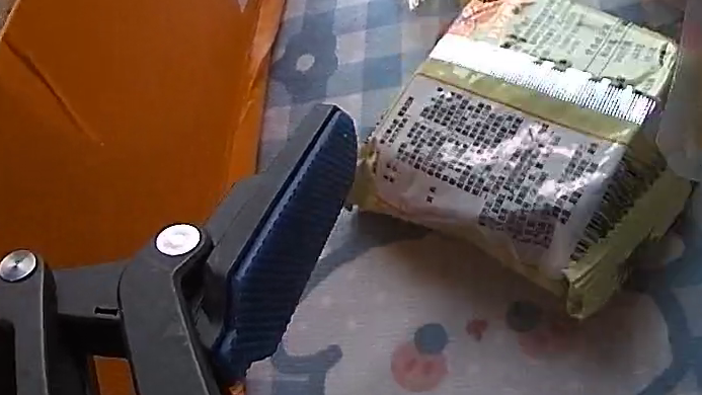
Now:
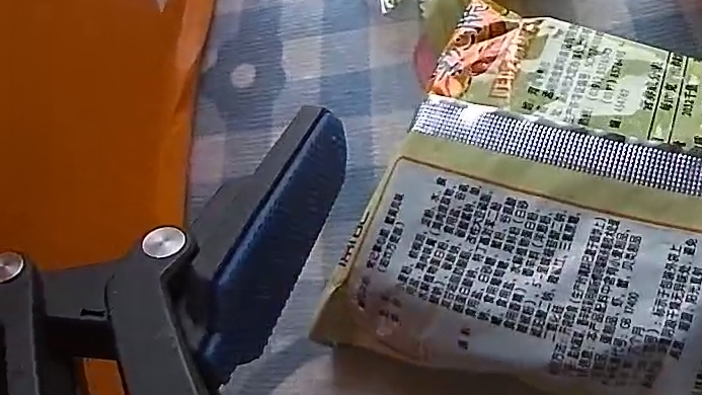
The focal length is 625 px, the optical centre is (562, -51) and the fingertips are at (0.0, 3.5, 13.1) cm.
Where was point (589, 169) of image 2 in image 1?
[537, 90]
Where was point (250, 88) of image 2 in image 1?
[310, 71]
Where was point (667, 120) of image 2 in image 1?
[601, 63]
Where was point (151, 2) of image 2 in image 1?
[235, 6]
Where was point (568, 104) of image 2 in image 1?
[535, 46]
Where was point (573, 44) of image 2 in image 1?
[551, 8]
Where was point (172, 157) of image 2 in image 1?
[247, 127]
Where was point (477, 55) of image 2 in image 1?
[483, 11]
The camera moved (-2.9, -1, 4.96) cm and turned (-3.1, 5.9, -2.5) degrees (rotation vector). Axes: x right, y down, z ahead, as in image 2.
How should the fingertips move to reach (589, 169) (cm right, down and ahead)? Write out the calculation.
Same point in image 1: (537, 90)
Lens distortion: small
Without the rotation = (537, 90) rotated by (3.1, -5.9, 2.5) degrees = (467, 53)
Shift in x = 467 - 589 = -122 px
Pixels from centre = 467 - 562 = -95 px
Depth = (focal length * move right - pixels from centre * move ahead) / shift = (625 * (-2.9) - (-95) * 4.96) / (-122) = (-1812.5 - (-471.2)) / (-122) = -1341.3 / (-122) = 11.0 cm
Right of the camera ≈ 0.5 cm
Down from the camera ≈ 4.1 cm
Offset = (right, down, depth) - fingertips = (0.5, 4.1, 11.0) - (0.0, 3.5, 13.1) = (0.5, 0.6, -2.1) cm
Between the fingers? yes
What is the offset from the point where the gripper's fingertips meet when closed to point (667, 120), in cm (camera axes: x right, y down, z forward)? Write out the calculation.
Same point in image 1: (601, 63)
Lens distortion: small
Without the rotation = (601, 63) rotated by (3.1, -5.9, 2.5) degrees = (532, 28)
Shift in x = 532 - 667 = -135 px
Pixels from centre = 532 - 562 = -30 px
Depth = (focal length * move right - pixels from centre * move ahead) / shift = (625 * (-2.9) - (-30) * 4.96) / (-135) = (-1812.5 - (-148.8)) / (-135) = -1663.7 / (-135) = 12.3 cm
Right of the camera = (x - centre x) * depth / focal length = (667 - 562) * 12.3 / 625 = 2.1 cm
Down from the camera = (y - centre y) * depth / focal length = (120 - (-51)) * 12.3 / 625 = 3.4 cm
Offset = (right, down, depth) - fingertips = (2.1, 3.4, 12.3) - (0.0, 3.5, 13.1) = (2.1, -0.1, -0.8) cm
Between the fingers? maybe
